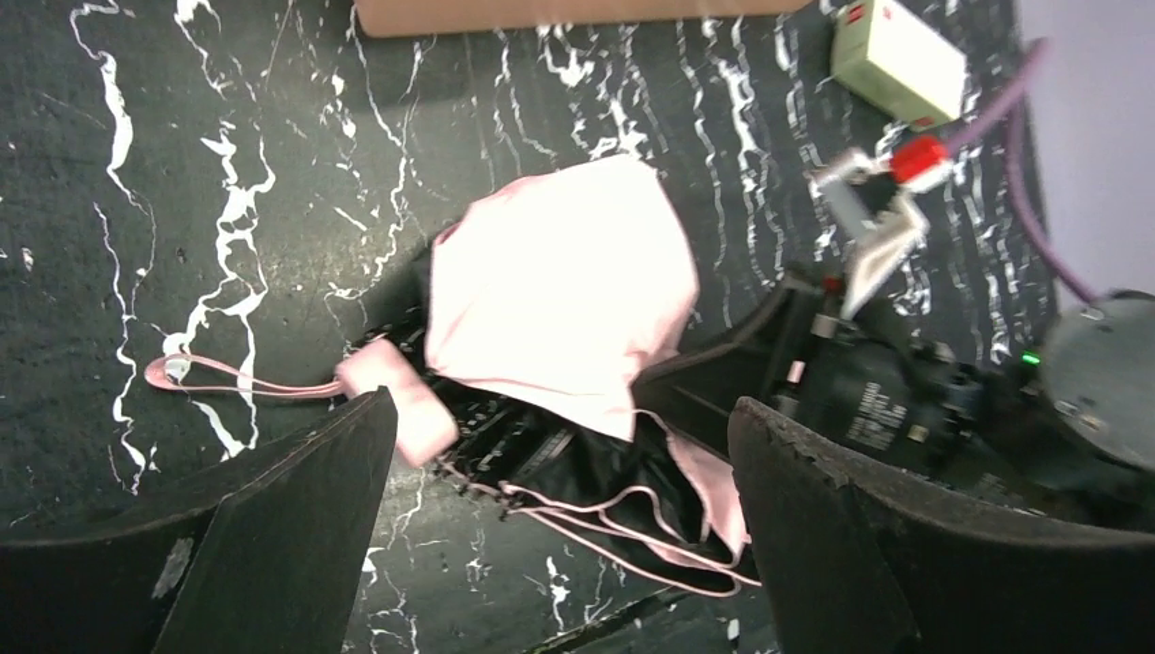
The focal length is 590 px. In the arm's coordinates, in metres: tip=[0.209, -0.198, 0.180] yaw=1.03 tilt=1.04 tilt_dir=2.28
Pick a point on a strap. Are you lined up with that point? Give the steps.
Strap: pixel (158, 378)
Spot straight below the gripper: (438, 395)
Error right in the image ≈ -0.105 m
Error up in the image ≈ 0.007 m
Image right, in the arm's axes = (cos(yaw), sin(yaw)) = (cos(1.03), sin(1.03)) = (0.515, 0.857)
Image up, in the arm's axes = (-sin(yaw), cos(yaw)) = (-0.857, 0.515)
Move = error right × image right + error up × image up = -0.105 × (0.515, 0.857) + 0.007 × (-0.857, 0.515) = (-0.060, -0.086) m
Goal = tip + move = (0.209, -0.198) + (-0.060, -0.086) = (0.149, -0.284) m
Distance to move = √((-0.060)² + (-0.086)²) = 0.105 m
Lined up (within 0.02 m)? 0.105 ≥ 0.02, so no
